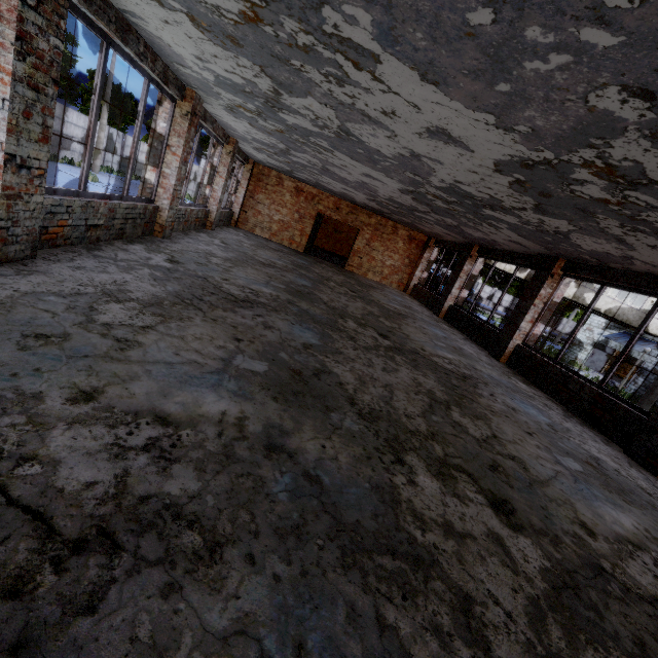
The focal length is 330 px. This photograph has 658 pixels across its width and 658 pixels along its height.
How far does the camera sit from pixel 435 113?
11.8 feet

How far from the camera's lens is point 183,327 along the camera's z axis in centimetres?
388

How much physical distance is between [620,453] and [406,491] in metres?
5.55

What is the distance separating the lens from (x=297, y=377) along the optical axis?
3793 millimetres

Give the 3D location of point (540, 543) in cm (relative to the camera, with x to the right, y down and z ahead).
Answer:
(173, 176, 270)

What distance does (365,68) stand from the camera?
128 inches

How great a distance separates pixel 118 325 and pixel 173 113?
5.89m

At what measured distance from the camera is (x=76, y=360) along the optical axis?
2617mm

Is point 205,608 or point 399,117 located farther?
point 399,117

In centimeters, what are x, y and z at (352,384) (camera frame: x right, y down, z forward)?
(30, 70, 421)

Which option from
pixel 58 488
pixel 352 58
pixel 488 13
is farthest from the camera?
pixel 352 58

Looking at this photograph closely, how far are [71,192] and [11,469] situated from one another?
4.64 metres

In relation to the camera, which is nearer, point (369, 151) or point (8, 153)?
point (8, 153)

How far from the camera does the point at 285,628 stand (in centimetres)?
147

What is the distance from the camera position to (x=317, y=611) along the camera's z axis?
5.22 feet

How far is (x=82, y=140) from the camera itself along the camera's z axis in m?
25.8

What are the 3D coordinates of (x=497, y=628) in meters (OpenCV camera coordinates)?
(0.95, 1.69, 1.86)

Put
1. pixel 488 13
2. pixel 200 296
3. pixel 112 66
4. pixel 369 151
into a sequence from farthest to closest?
pixel 112 66, pixel 369 151, pixel 200 296, pixel 488 13

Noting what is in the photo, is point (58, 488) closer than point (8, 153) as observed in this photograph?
Yes

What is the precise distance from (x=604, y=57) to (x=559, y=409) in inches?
273

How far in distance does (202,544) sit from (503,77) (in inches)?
148

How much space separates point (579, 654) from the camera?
6.26 feet

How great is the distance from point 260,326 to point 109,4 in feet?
14.6
